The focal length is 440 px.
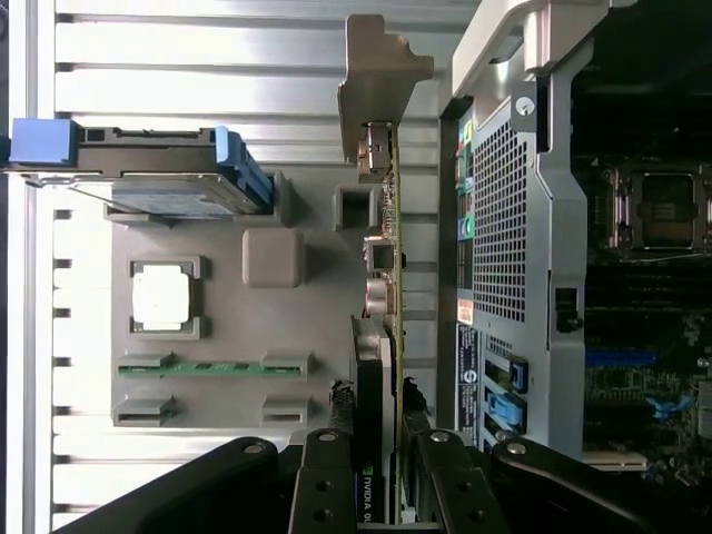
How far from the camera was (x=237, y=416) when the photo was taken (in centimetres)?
35.2

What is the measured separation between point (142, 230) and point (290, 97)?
0.161 meters

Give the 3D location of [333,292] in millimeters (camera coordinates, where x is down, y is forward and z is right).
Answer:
(16, 355, -18)

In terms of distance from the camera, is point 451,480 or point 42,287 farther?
point 42,287

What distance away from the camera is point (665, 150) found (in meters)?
0.346

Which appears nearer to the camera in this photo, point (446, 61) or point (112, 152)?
point (112, 152)

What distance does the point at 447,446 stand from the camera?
10.3 cm

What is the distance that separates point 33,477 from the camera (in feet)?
1.169

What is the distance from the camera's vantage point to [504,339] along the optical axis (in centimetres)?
24.6

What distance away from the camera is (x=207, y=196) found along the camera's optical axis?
25.3 centimetres

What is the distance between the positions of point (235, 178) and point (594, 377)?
0.311 meters

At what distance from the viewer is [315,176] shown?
35.8cm

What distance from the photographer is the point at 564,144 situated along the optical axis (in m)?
0.208

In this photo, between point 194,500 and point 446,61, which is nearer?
point 194,500

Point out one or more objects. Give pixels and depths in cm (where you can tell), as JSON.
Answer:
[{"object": "gpu", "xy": [389, 223]}, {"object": "holder tray", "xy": [324, 323], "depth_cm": 35.5}]

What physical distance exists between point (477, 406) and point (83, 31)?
1.449 feet

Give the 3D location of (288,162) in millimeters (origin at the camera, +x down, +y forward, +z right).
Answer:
(-89, 358, -54)

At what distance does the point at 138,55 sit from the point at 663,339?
1.594 ft
